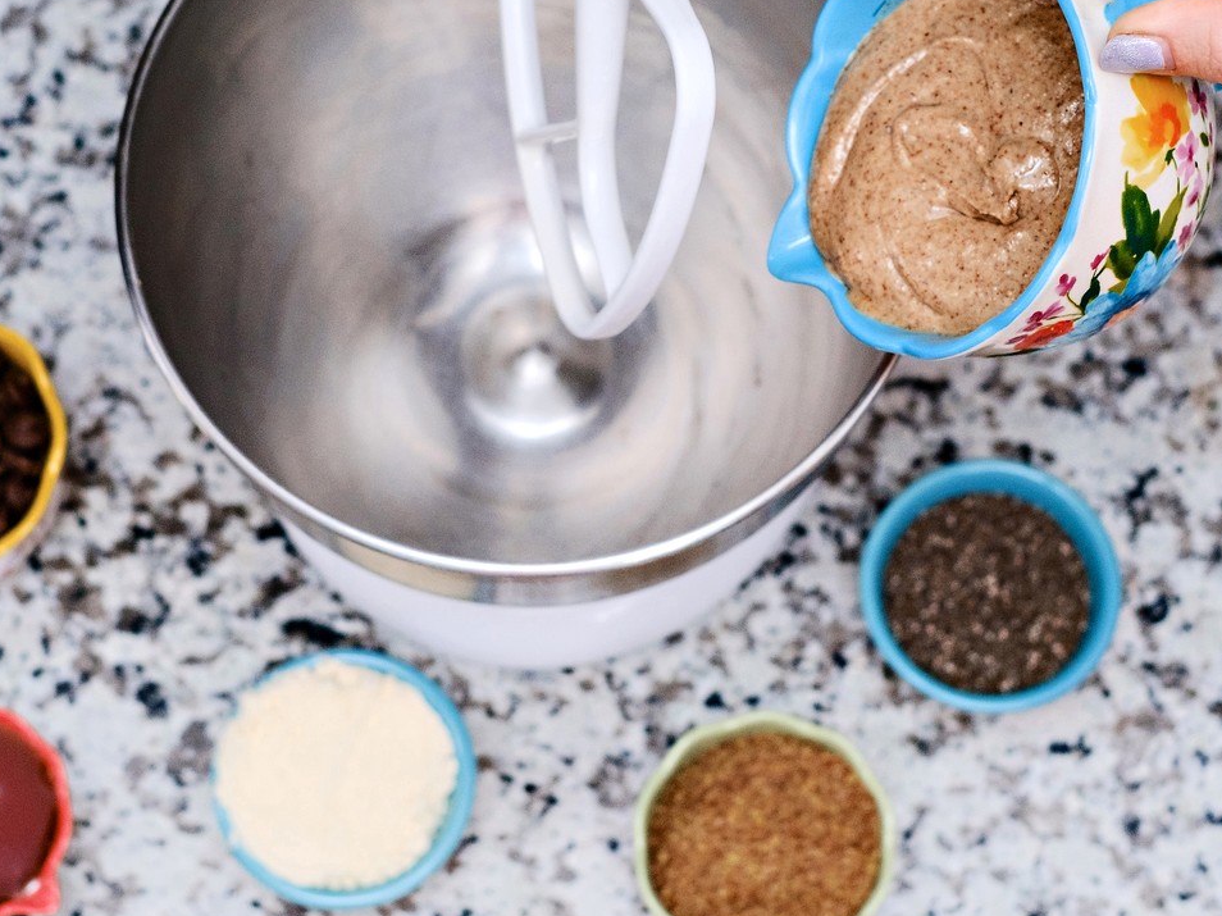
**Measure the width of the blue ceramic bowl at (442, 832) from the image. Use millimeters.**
79 mm, roughly.

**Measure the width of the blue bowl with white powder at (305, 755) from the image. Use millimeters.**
81 mm, roughly.

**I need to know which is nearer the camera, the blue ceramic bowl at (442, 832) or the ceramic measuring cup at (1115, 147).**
The closer one is the ceramic measuring cup.

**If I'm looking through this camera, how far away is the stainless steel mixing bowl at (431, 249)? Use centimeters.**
About 79.6 cm.

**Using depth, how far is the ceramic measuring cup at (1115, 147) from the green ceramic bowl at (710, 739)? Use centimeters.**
The distance is about 26.5 cm.

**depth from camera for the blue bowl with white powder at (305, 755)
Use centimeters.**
That's 74.3 cm.

